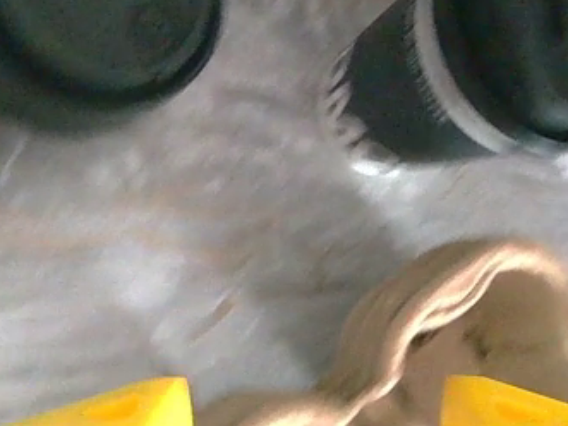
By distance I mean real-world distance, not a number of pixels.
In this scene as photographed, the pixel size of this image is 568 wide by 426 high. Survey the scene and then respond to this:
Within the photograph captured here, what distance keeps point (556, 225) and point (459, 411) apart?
321mm

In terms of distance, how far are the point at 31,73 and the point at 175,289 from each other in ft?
0.347

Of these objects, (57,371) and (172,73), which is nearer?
(172,73)

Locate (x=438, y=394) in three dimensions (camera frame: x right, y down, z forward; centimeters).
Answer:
(6.5, 7.5, 28.4)

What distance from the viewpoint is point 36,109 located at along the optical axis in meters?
0.223

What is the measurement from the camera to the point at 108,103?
0.217 metres

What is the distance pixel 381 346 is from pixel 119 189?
119 mm

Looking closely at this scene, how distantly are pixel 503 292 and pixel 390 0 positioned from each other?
0.163 metres

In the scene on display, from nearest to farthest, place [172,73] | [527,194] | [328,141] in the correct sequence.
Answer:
[172,73] → [328,141] → [527,194]

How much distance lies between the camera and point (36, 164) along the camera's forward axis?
10.13 inches

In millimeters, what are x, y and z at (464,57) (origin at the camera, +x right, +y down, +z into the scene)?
(60, -51, 218)

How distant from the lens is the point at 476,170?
354 millimetres

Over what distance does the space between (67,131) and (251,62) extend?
3.65 inches

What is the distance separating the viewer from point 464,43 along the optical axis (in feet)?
0.714

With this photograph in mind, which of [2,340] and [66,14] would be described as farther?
[2,340]

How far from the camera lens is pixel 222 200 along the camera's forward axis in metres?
0.289

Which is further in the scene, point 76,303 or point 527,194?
point 527,194

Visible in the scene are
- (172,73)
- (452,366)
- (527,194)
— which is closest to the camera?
(172,73)

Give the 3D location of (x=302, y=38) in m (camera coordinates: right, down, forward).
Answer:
(0.009, -0.083, 0.317)

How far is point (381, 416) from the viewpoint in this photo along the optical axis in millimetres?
234

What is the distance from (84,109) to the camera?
216 millimetres

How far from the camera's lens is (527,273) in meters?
0.268

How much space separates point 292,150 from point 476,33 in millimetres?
114
